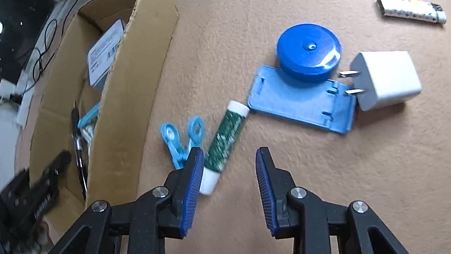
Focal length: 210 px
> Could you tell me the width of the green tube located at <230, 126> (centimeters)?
1.5 cm.
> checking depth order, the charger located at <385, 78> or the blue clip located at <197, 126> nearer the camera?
The charger.
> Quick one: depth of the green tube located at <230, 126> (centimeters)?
14.3 cm.
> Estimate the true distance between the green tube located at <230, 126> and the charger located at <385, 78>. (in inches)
4.3 in.
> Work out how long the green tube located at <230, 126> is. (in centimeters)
7.1 cm.
